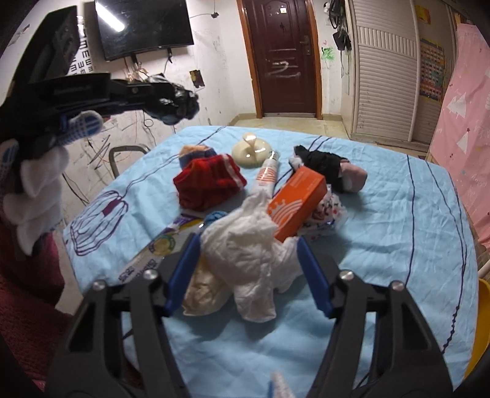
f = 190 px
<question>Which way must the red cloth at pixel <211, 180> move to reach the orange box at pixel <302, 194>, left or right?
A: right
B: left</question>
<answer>A</answer>
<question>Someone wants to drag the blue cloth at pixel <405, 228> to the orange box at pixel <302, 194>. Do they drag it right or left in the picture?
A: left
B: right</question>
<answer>A</answer>
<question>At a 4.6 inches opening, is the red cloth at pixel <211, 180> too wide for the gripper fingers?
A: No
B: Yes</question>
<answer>A</answer>
